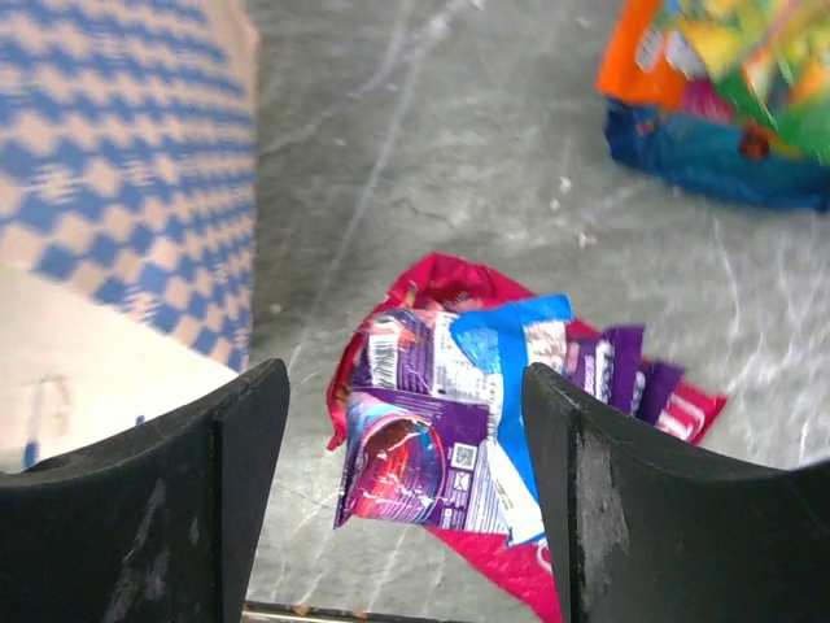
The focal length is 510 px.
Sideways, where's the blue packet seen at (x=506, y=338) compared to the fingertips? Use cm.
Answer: right by 4.5
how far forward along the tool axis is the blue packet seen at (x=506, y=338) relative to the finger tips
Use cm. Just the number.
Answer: 7.5
